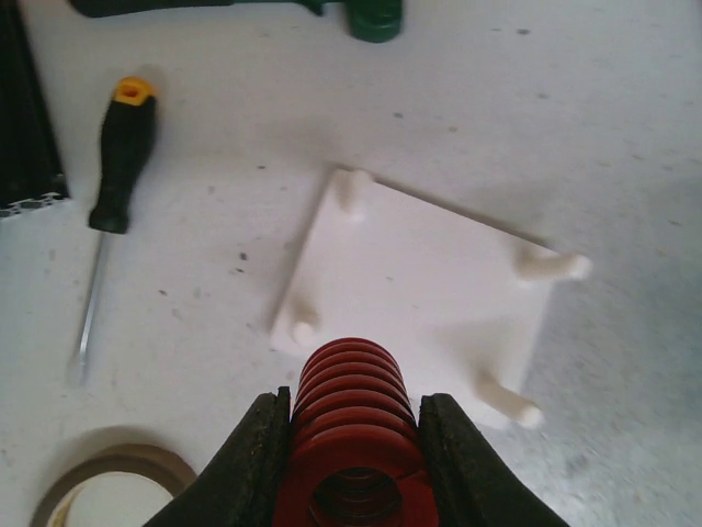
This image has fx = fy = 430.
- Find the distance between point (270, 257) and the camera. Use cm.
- 27.7 centimeters
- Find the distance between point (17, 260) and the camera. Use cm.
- 26.7 centimeters
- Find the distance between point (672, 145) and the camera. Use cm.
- 30.4 centimeters
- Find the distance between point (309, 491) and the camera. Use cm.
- 8.0 centimeters
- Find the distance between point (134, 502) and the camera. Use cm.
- 26.0 centimeters
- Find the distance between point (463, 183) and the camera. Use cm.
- 29.0 centimeters
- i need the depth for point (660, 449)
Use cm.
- 28.5 centimeters
